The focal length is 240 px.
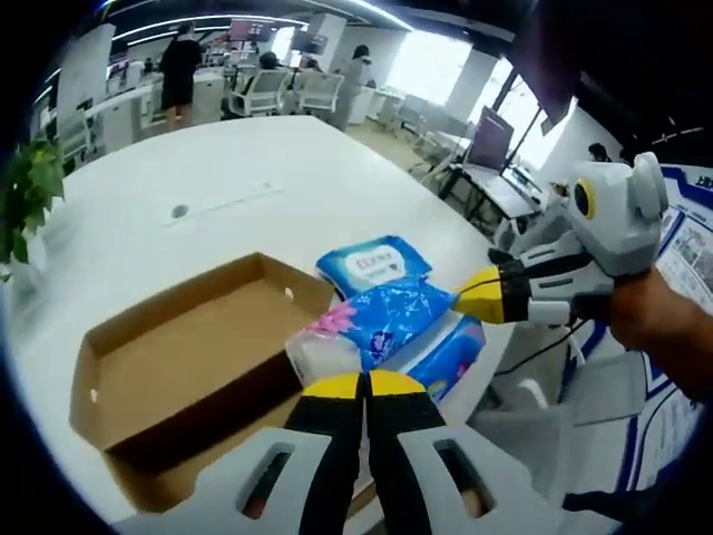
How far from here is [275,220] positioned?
0.42m

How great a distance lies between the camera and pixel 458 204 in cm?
267.7

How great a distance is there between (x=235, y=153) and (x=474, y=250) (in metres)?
0.73

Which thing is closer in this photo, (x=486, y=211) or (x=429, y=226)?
(x=429, y=226)

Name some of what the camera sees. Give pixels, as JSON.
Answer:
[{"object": "open cardboard shoe box", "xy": [167, 358]}]

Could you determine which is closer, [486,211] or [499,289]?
[499,289]

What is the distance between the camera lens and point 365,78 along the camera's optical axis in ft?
8.89

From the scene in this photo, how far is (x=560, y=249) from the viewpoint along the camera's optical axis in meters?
0.14

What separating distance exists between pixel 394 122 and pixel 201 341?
487.4 cm

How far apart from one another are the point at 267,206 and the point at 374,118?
15.568 feet

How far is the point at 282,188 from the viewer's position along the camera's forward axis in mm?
495

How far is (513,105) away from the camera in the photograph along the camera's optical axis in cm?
278.9

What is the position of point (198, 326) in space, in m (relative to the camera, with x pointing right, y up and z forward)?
(-0.194, -0.070, 0.218)

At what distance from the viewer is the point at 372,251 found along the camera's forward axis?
0.40m

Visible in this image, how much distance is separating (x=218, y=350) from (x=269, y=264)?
13.6cm

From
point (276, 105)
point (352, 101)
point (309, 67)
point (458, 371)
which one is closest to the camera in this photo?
point (458, 371)

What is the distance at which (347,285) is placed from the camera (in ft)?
1.06

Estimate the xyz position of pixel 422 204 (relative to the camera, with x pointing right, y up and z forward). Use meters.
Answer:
(0.167, 0.178, 0.654)
